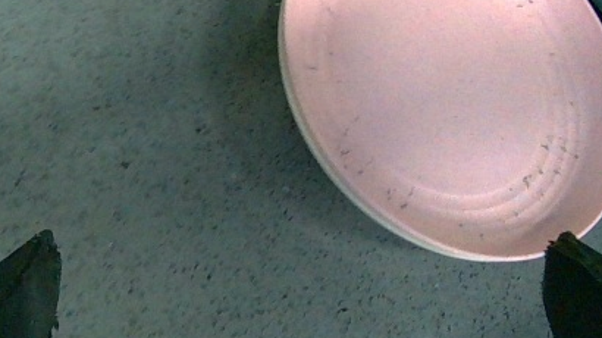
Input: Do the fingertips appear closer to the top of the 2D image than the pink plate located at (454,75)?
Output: no
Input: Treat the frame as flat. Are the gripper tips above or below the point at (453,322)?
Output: above
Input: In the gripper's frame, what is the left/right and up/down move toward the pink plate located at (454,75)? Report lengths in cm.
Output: 11.3 cm right, 7.3 cm down
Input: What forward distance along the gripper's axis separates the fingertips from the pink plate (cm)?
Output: 23.5 cm
